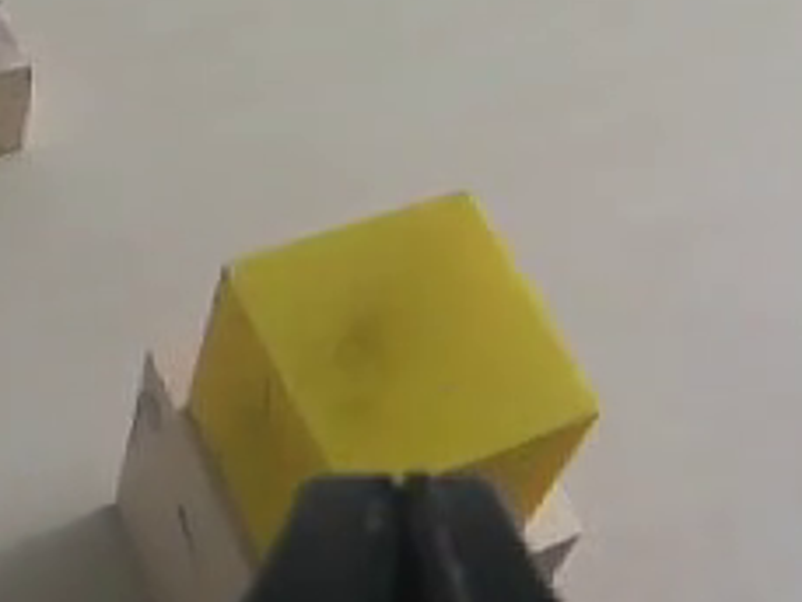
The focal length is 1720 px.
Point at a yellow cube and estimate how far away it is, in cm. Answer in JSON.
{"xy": [383, 344], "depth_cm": 35.3}
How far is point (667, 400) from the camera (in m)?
0.533
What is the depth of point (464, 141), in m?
0.580
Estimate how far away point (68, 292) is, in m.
0.510
